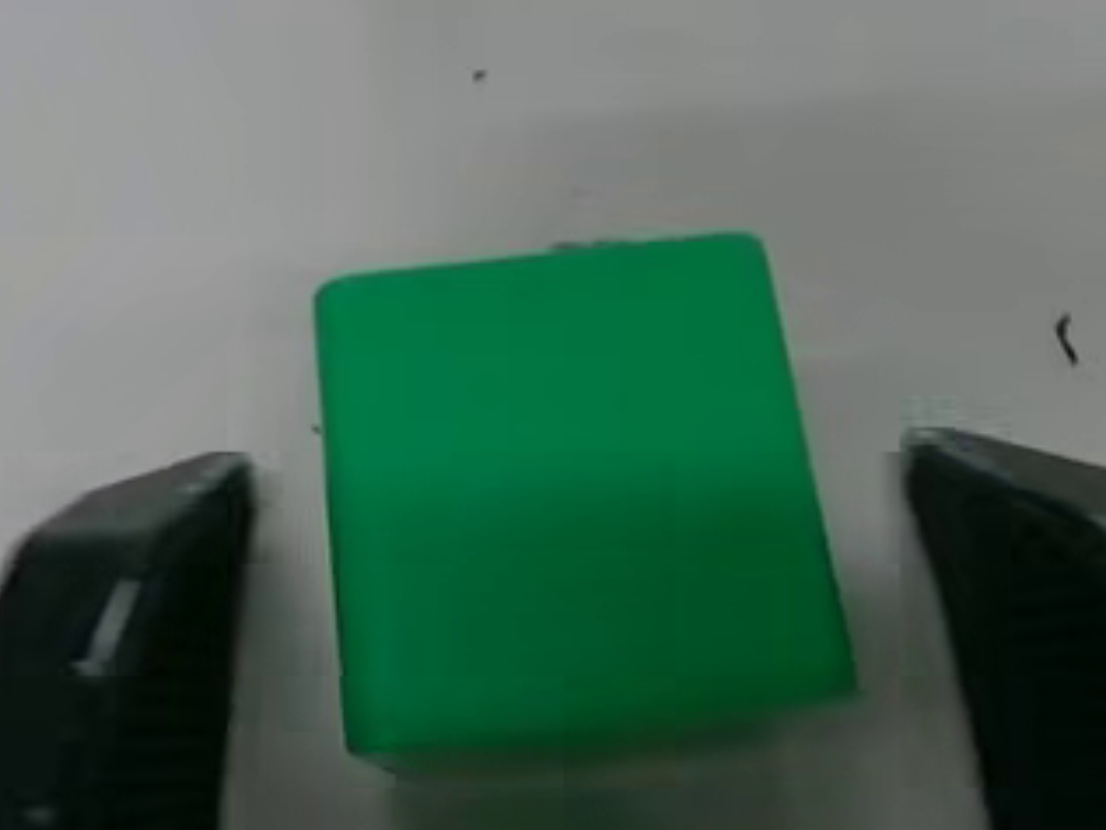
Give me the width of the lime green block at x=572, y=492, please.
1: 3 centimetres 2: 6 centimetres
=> 1
